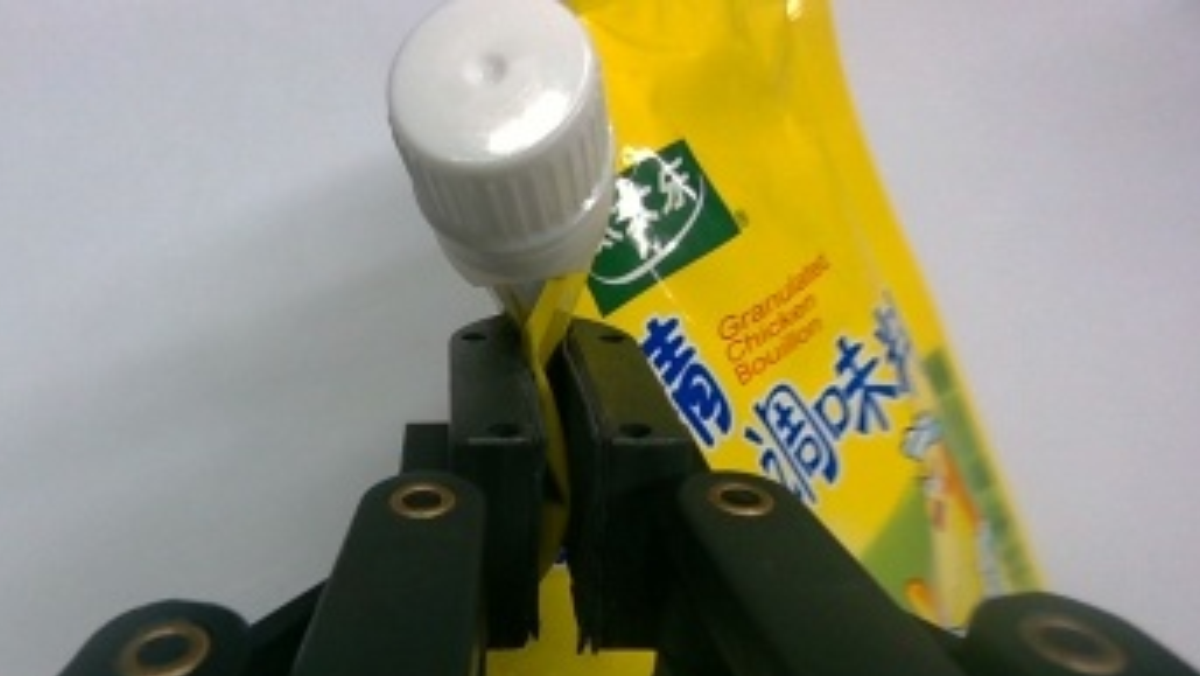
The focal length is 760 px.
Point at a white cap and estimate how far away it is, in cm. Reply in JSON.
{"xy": [502, 131], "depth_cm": 8.0}
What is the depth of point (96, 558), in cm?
16.5
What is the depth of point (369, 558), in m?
0.07
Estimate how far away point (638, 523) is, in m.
0.09
